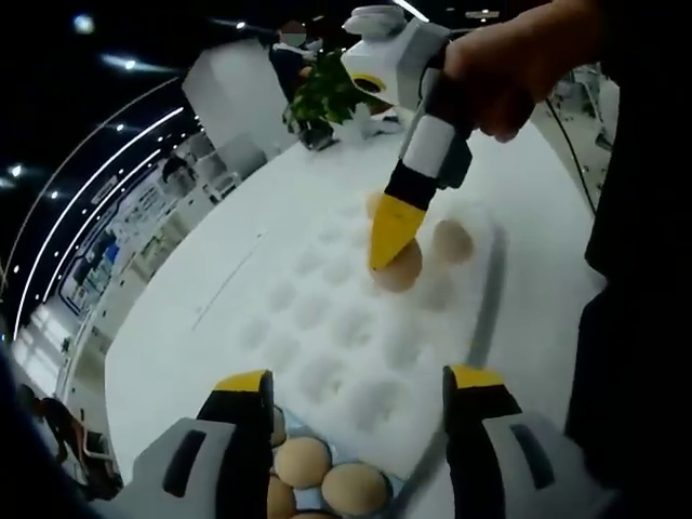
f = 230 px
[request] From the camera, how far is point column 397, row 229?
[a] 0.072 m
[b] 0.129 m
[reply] b
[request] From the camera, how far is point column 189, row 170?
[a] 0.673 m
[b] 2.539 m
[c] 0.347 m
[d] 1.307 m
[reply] b
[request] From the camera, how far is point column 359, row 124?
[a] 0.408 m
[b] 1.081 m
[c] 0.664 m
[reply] c
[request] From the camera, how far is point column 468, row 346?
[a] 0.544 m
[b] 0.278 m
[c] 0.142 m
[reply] c
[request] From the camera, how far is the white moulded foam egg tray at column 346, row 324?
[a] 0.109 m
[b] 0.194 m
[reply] b
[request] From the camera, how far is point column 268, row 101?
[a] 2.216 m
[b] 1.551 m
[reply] a
